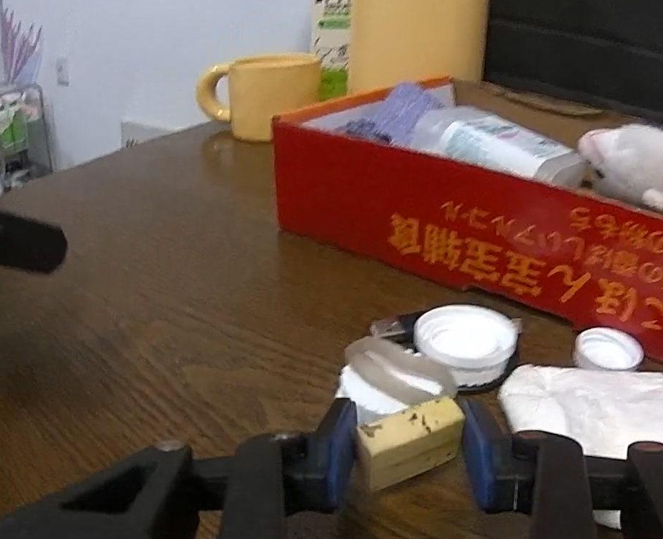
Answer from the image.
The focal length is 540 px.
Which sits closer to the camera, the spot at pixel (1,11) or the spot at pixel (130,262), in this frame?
spot at pixel (130,262)

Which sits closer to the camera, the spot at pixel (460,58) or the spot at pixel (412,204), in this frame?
spot at pixel (412,204)

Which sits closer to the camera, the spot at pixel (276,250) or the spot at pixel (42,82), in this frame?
spot at pixel (276,250)

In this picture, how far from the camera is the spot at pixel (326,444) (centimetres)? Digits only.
10.4

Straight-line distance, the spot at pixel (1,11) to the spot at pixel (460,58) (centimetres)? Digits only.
208.5

